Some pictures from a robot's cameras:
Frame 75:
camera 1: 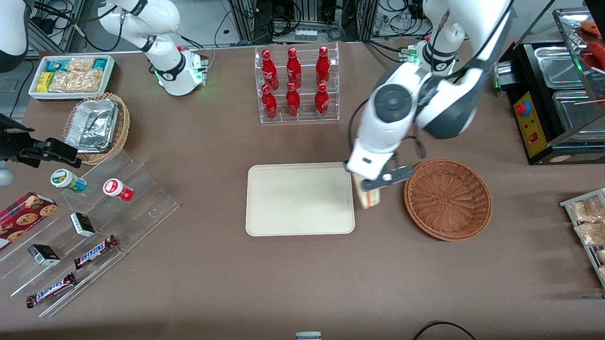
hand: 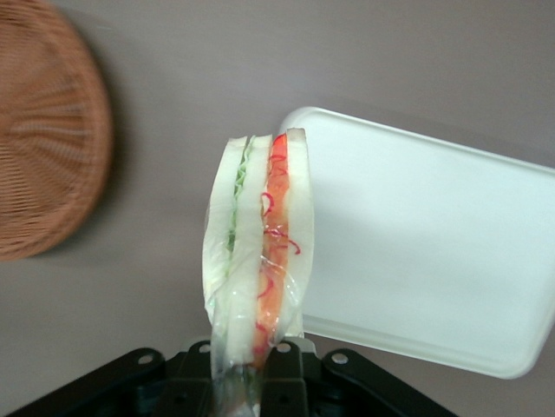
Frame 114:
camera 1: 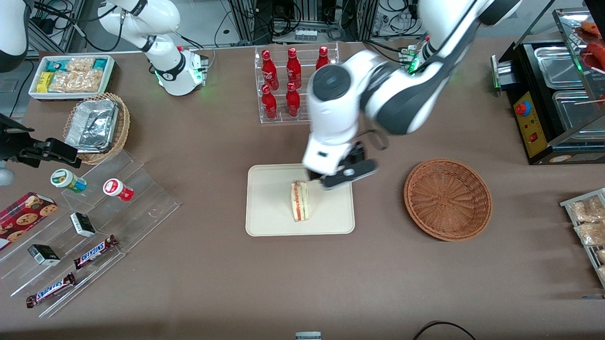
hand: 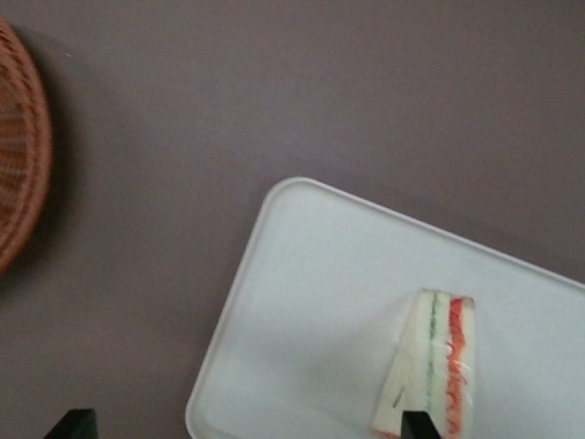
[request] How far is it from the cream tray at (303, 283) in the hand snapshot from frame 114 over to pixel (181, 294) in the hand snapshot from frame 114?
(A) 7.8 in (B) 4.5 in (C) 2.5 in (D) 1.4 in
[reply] B
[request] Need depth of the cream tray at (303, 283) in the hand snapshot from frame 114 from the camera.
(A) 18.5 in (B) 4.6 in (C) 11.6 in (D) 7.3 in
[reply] A
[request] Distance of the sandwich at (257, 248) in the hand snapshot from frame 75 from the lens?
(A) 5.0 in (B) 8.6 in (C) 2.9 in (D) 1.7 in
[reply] A
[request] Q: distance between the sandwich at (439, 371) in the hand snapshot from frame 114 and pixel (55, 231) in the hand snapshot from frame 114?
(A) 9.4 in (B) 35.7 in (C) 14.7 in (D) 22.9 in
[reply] C
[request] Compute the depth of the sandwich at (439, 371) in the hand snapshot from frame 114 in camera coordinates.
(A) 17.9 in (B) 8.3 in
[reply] A
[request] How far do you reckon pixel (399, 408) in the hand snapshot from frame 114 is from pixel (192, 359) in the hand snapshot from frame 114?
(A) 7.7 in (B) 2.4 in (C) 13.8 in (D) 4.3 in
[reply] A
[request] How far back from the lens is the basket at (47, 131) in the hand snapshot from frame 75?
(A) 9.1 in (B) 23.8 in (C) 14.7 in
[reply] C
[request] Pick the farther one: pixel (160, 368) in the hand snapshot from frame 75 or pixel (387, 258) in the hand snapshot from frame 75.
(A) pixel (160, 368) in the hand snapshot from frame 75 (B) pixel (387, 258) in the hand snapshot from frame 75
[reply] B
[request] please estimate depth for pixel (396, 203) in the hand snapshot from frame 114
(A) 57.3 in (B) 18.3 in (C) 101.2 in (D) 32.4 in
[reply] B
